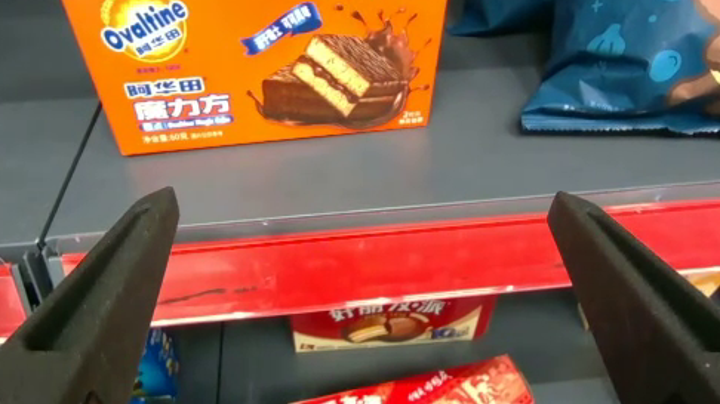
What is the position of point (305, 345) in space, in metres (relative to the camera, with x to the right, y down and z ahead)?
(-0.081, 0.217, 0.720)

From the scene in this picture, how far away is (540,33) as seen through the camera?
431 mm

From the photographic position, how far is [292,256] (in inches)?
10.19

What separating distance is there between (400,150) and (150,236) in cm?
22.8

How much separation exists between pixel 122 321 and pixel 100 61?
223mm

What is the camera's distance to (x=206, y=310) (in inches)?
10.26

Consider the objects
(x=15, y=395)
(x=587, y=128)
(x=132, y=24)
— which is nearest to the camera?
(x=15, y=395)

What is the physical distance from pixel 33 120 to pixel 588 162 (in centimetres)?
36.7

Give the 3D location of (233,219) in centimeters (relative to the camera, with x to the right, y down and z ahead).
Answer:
(-6.9, 1.0, 26.2)

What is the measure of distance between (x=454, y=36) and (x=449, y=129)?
0.138m

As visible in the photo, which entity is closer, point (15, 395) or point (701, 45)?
point (15, 395)

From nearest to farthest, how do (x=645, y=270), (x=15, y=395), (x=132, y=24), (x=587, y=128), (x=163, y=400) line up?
(x=15, y=395) → (x=645, y=270) → (x=132, y=24) → (x=587, y=128) → (x=163, y=400)

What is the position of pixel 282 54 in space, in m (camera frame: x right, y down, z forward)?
(-0.045, -0.086, 0.283)

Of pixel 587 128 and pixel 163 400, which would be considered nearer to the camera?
pixel 587 128

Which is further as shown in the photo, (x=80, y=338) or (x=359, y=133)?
(x=359, y=133)

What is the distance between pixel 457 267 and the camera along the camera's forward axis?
27.4cm

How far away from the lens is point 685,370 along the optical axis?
0.077 m

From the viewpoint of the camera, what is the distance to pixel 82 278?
0.084m

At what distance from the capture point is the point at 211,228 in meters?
0.260

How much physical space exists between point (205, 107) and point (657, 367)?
0.884ft

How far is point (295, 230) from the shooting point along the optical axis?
0.267 metres

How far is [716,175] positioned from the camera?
0.294 metres
